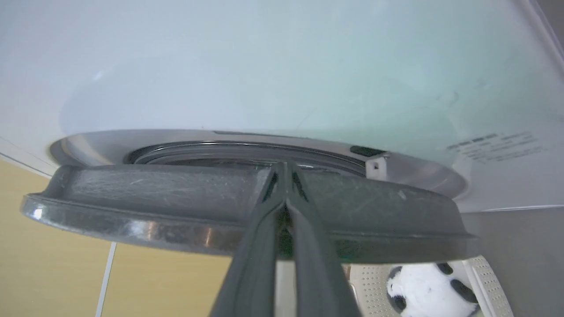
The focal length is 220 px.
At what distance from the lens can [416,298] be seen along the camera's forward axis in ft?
1.41

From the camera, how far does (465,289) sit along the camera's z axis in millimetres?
362

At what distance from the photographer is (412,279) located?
1.438 feet

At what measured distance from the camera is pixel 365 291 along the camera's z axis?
50.9cm

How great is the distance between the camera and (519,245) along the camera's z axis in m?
0.37
